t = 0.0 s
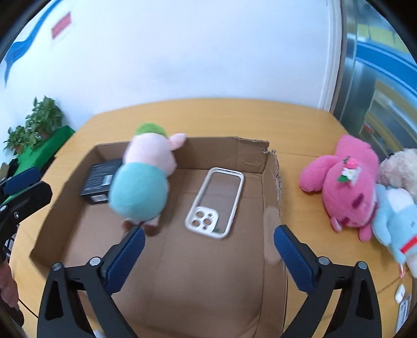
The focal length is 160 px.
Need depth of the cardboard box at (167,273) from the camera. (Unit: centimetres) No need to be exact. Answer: 22
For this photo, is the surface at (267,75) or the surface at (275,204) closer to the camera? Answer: surface at (275,204)
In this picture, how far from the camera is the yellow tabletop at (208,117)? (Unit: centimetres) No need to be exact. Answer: 54
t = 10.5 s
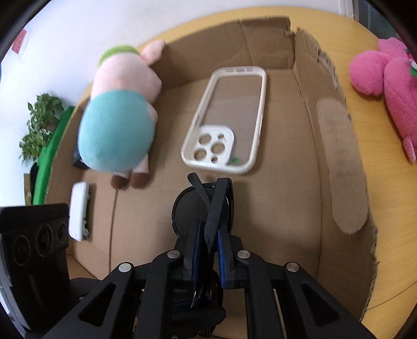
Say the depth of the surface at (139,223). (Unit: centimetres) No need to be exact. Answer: 18
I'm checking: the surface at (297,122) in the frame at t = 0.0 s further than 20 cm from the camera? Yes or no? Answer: Yes
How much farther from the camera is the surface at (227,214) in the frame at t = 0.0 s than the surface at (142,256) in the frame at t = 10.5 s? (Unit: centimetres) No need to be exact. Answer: 11
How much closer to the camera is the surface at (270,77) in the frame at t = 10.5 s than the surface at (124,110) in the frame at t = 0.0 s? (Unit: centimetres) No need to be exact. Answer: 54
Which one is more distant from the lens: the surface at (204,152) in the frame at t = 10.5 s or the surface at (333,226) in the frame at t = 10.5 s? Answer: surface at (204,152) in the frame at t = 10.5 s
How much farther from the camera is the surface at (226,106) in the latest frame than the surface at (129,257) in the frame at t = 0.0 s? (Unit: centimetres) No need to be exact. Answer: 9
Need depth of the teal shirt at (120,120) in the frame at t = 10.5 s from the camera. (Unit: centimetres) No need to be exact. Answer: 14
